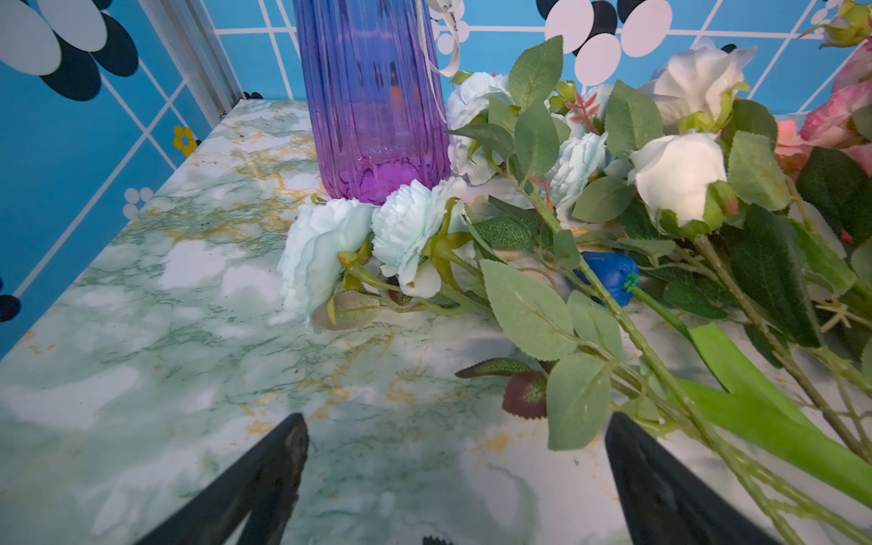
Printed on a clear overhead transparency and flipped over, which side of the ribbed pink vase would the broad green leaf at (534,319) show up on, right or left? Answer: left
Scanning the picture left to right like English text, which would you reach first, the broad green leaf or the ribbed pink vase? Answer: the ribbed pink vase
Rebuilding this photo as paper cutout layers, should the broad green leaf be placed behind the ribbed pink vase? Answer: no
